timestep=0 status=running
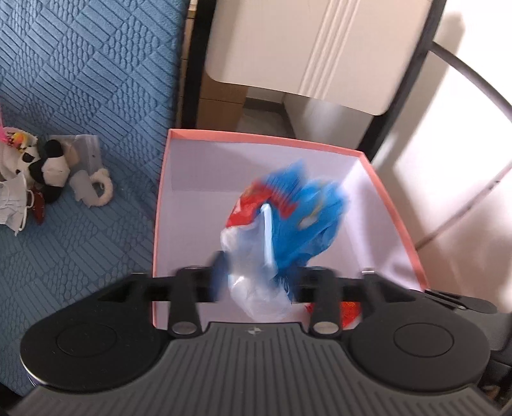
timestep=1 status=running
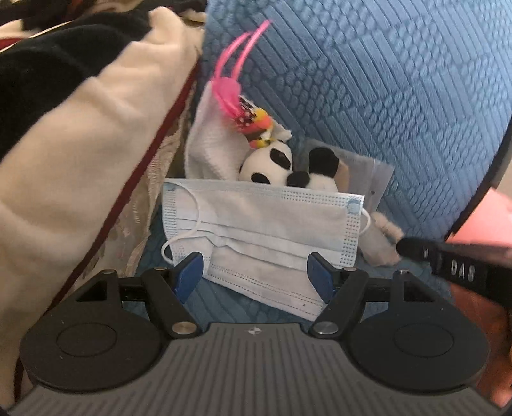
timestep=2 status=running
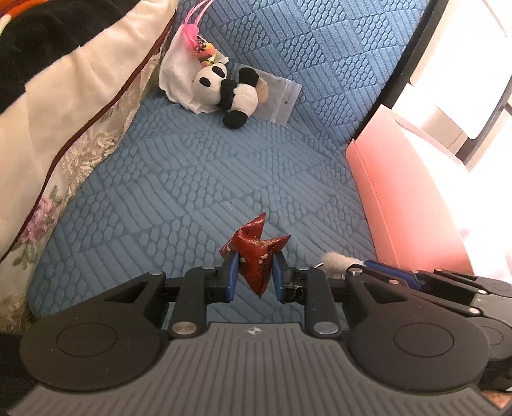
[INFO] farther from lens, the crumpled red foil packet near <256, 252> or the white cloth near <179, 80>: The white cloth.
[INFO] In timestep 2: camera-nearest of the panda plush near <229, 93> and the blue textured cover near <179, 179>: The blue textured cover.
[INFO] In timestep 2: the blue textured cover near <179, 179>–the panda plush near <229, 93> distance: 155 mm.
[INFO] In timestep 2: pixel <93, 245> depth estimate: 175 mm.
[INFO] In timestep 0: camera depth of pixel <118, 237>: 300 mm.
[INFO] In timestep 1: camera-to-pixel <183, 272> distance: 108 mm.
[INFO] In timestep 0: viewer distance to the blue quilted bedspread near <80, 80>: 225 mm.
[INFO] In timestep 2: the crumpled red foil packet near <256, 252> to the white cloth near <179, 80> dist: 290 mm.
